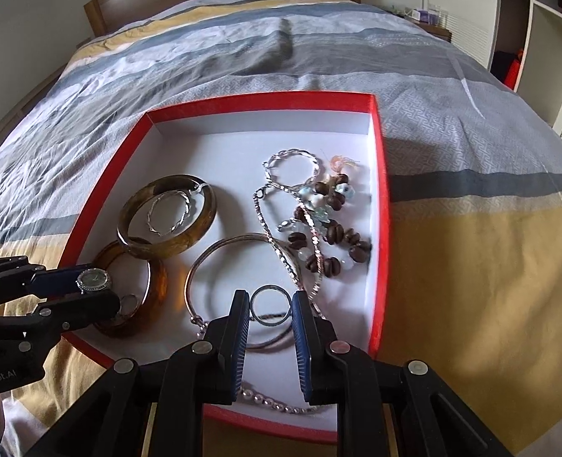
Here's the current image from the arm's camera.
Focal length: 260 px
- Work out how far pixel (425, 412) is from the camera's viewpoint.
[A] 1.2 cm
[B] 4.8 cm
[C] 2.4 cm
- B
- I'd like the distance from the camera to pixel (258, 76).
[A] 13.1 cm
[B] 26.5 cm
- B
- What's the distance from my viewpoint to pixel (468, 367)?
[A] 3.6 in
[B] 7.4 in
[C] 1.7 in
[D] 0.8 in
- A
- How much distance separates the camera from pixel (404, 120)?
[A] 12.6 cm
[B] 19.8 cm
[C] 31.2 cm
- B
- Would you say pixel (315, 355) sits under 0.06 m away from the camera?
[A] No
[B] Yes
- A
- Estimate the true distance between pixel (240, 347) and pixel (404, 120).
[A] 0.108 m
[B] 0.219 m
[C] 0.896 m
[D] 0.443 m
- B
